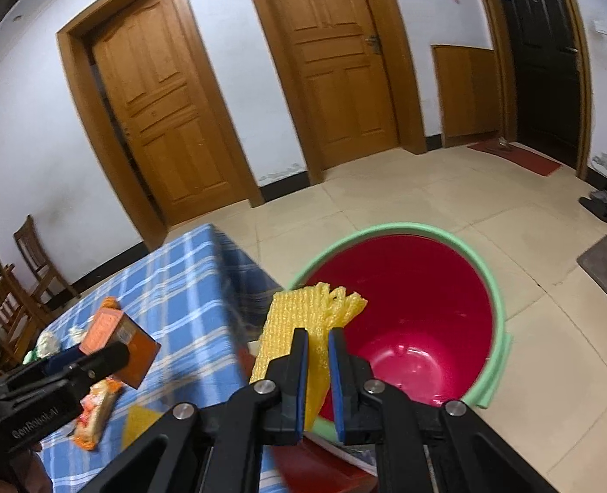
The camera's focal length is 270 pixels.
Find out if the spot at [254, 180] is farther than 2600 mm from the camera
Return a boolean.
False
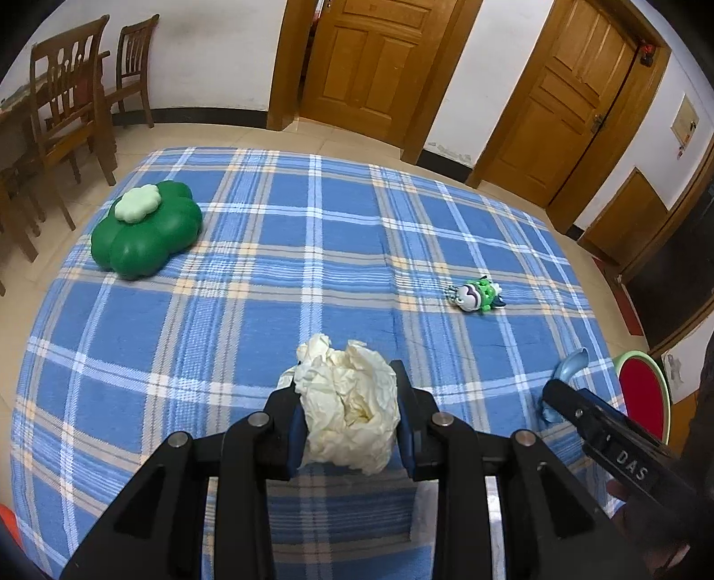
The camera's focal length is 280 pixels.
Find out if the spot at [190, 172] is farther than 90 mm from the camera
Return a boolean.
True
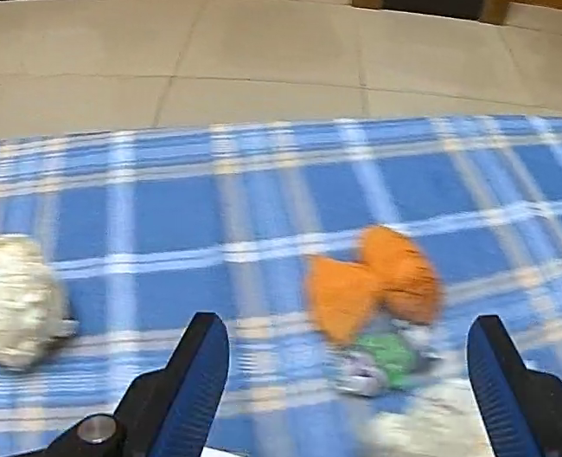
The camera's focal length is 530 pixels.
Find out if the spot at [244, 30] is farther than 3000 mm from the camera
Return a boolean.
False
